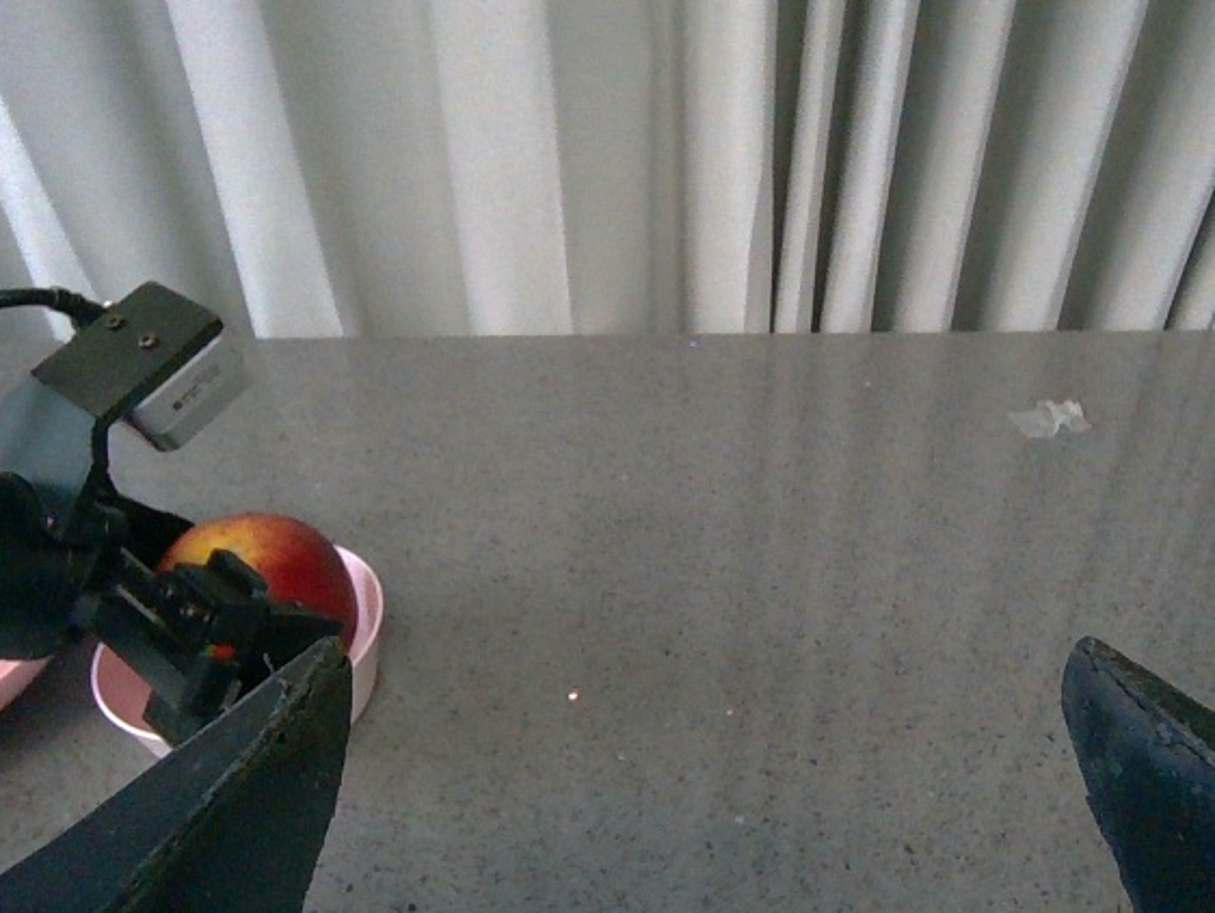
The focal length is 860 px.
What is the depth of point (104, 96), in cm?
61.2
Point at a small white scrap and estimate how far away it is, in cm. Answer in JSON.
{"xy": [1047, 416], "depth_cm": 59.7}
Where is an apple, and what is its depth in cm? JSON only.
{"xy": [301, 567], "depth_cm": 34.8}
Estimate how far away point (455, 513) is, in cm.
50.4
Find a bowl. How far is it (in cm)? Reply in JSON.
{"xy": [119, 691], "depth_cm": 35.1}
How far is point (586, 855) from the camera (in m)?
0.32
